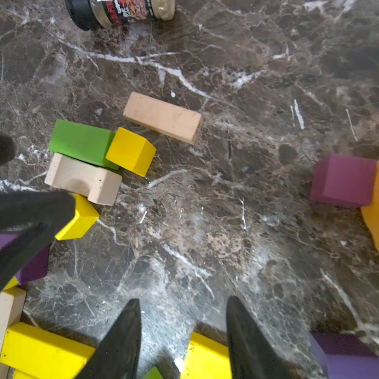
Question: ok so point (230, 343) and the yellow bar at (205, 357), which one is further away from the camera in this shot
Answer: The yellow bar at (205, 357), it's more distant.

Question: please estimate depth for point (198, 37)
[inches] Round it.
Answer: I'd estimate 9 in.

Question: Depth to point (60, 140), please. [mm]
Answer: It's about 197 mm away.

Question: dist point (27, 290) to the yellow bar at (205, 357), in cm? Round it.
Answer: It comes to 19 cm.

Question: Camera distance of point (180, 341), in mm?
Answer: I'd estimate 185 mm.

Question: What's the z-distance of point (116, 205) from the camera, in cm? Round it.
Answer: It's 21 cm away.

